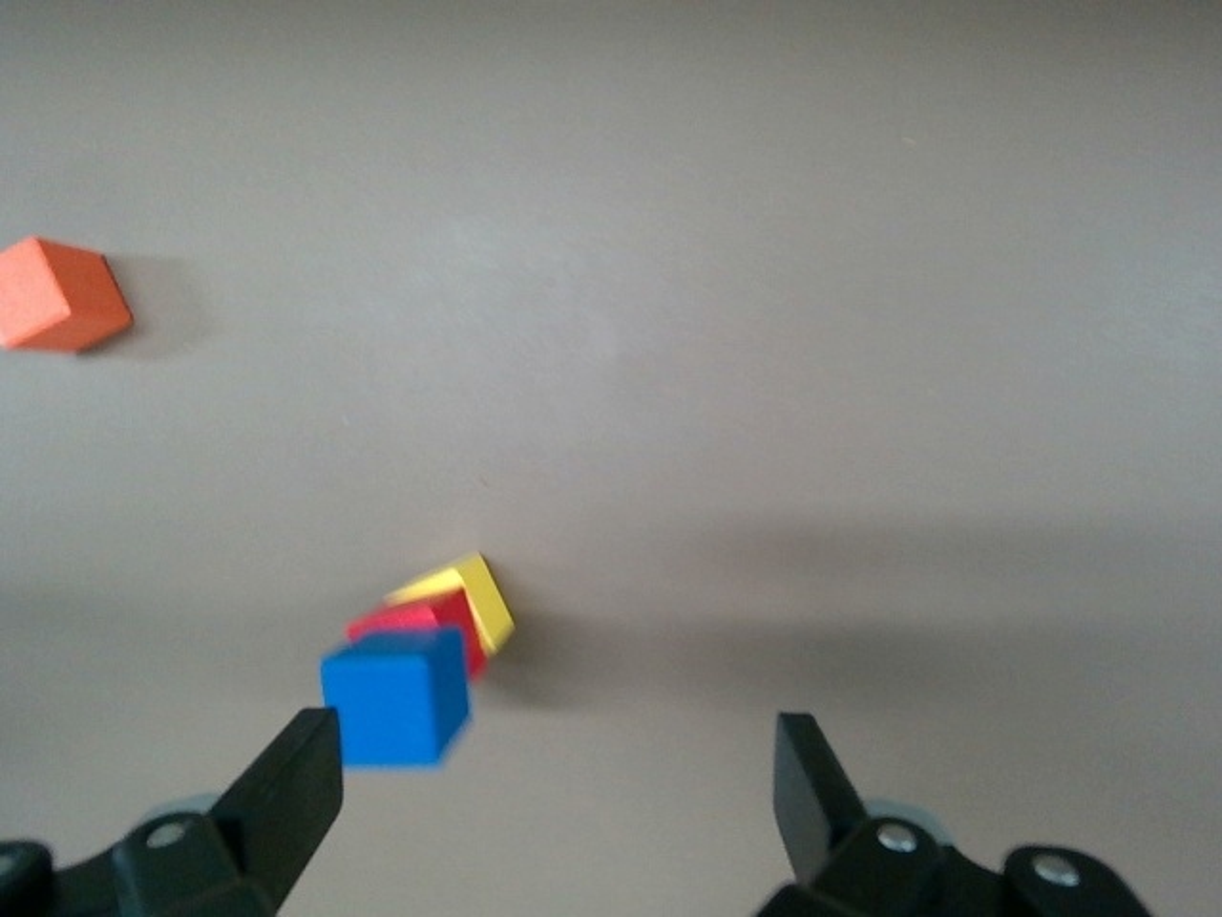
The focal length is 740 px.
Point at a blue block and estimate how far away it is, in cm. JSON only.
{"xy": [396, 682], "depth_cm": 31.4}
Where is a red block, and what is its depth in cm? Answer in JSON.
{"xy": [447, 610], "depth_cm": 37.9}
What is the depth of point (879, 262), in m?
0.421
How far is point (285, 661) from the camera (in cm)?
47.8
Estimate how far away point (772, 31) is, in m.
0.417
